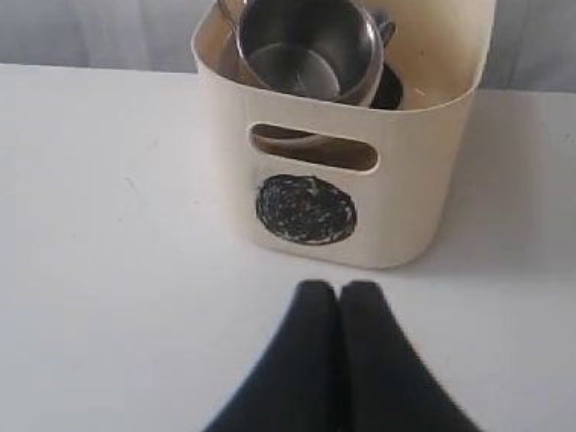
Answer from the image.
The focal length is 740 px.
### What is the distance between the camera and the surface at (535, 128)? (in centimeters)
61.7 centimeters

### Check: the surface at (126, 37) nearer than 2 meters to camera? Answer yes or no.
yes

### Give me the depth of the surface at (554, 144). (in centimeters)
60.3 centimeters

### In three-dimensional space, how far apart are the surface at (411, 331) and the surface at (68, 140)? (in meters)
0.316 meters

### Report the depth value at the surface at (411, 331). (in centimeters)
47.3 centimeters

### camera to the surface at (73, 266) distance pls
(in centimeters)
51.5 centimeters

